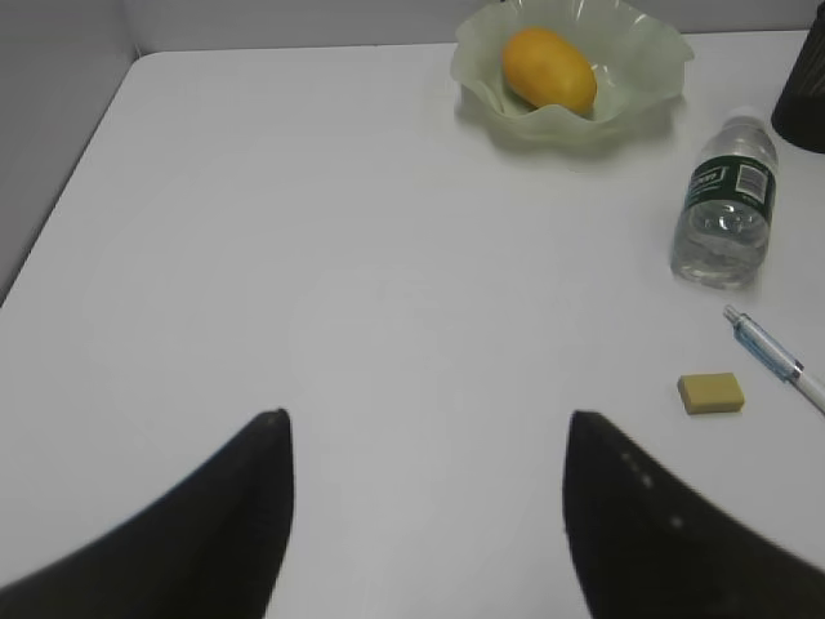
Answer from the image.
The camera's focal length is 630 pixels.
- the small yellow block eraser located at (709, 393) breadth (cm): 2
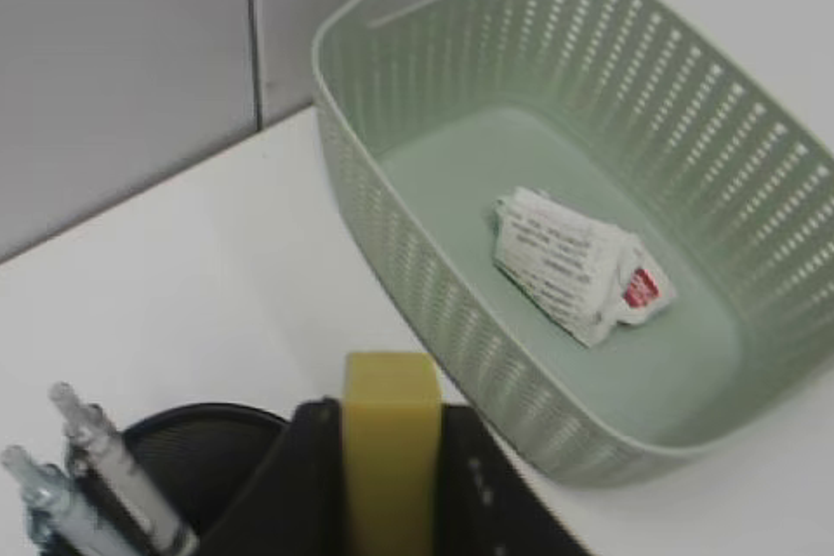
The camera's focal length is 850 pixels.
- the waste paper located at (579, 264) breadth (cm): 5
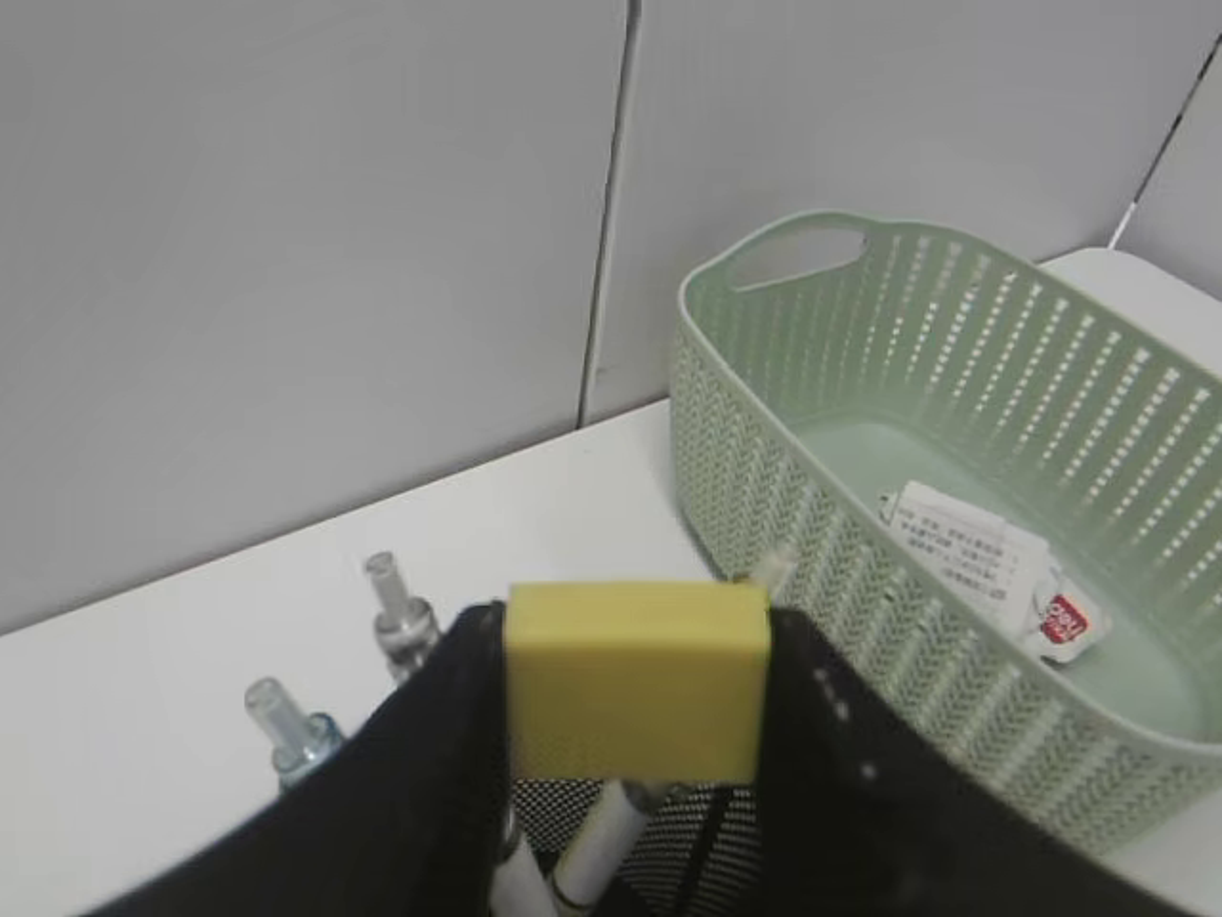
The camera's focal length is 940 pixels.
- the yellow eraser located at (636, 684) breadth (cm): 3
